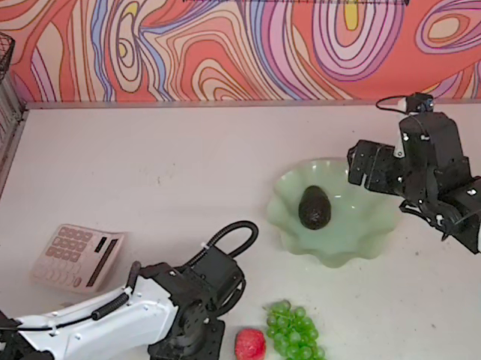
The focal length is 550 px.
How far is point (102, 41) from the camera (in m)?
1.150
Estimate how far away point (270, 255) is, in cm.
96.9
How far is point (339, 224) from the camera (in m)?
1.037
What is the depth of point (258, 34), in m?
1.147
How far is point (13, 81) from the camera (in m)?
1.213
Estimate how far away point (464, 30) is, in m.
1.149
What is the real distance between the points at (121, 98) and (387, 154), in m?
0.705
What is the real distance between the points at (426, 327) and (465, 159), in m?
0.381
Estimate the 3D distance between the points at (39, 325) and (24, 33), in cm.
80.6
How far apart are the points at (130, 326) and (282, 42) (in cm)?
75.6
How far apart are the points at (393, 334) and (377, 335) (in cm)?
2.8
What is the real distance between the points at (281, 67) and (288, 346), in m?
0.621
